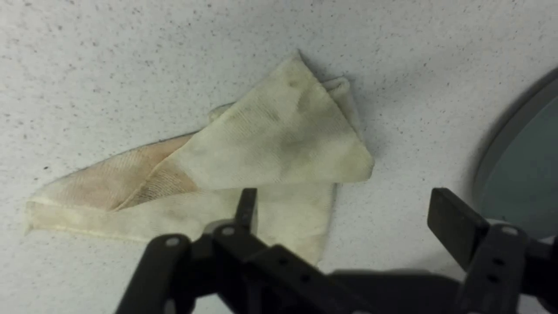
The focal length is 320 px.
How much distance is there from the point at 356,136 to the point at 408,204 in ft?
0.44

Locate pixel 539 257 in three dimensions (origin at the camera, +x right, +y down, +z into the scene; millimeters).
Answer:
(89, 34, 110)

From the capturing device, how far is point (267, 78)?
0.760ft

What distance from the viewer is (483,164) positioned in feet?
1.10

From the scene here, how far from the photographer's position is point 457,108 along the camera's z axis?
299mm

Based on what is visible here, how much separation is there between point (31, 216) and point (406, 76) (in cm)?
32.5

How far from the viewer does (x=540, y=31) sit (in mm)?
271

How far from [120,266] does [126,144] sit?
5.70 inches

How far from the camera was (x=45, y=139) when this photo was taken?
0.22 metres

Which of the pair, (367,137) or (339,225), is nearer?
(367,137)

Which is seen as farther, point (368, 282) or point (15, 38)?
point (15, 38)

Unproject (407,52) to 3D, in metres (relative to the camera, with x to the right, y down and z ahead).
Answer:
(0.101, -0.083, 0.252)

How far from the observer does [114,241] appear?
294mm

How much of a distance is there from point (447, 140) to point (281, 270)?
290mm

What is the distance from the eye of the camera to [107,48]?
0.647 ft

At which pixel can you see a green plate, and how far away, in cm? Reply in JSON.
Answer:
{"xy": [527, 174], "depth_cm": 35.8}

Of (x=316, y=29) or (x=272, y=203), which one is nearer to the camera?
(x=316, y=29)

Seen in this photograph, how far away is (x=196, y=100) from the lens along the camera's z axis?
231 mm
